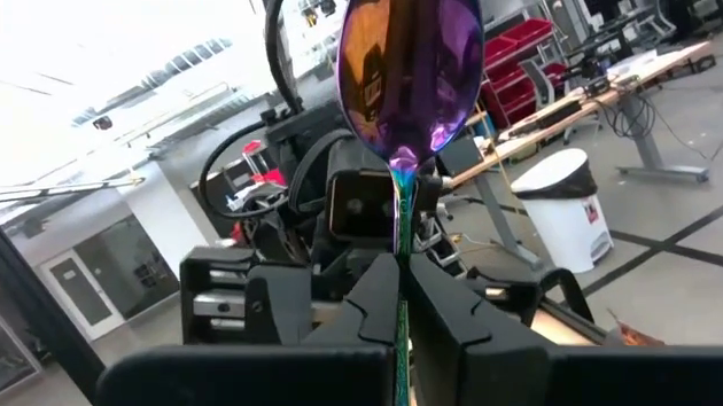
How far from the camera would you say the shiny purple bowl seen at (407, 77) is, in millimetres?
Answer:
92
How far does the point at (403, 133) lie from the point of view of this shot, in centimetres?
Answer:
9.6
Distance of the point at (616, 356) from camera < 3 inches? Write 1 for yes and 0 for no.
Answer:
1
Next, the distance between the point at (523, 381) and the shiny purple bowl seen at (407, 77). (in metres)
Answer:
0.073
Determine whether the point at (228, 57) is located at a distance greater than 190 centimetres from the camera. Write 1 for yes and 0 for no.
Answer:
1
